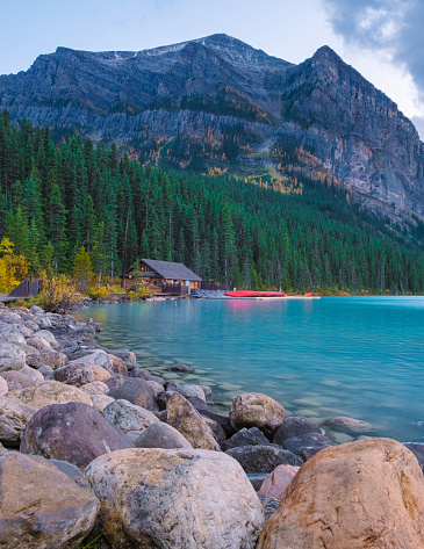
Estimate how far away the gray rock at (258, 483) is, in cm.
429.7
